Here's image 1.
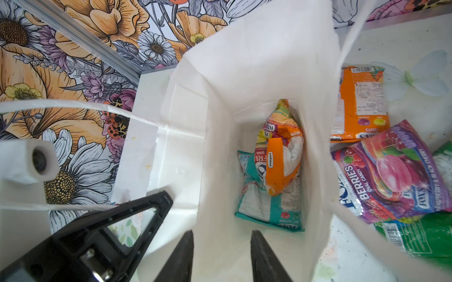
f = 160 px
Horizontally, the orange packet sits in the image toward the right.
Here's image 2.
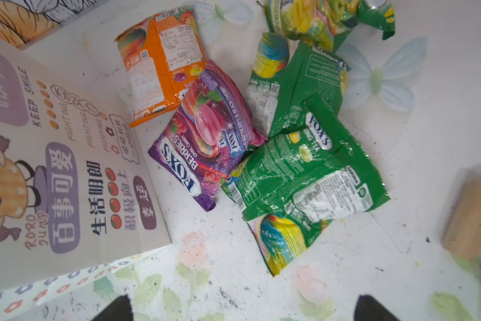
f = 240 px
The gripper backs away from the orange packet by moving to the right.
